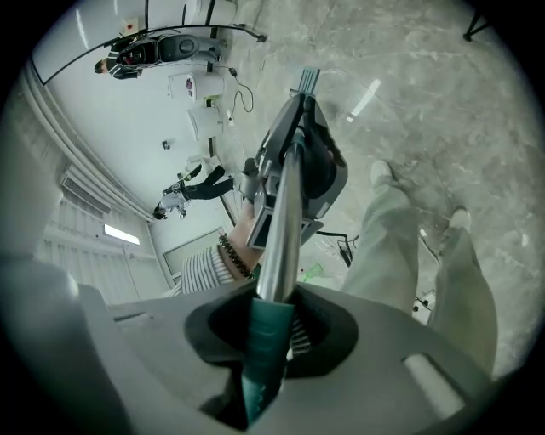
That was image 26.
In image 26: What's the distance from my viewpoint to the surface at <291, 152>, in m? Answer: 0.12 metres
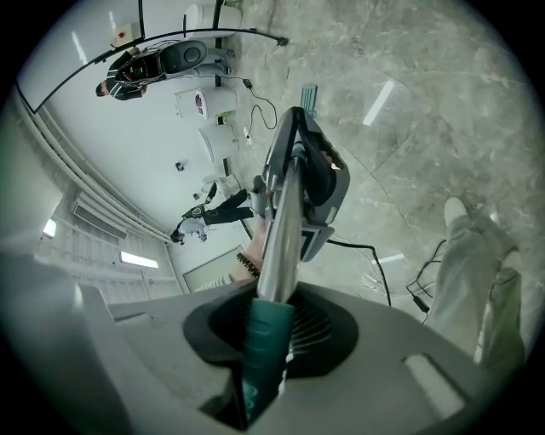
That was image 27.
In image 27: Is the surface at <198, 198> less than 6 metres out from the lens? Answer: yes
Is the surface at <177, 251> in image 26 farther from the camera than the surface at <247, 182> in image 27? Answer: yes
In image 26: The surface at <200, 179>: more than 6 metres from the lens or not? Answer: no
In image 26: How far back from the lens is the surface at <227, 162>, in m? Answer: 2.30 metres
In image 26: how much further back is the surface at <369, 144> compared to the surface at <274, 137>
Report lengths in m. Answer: 0.32 metres
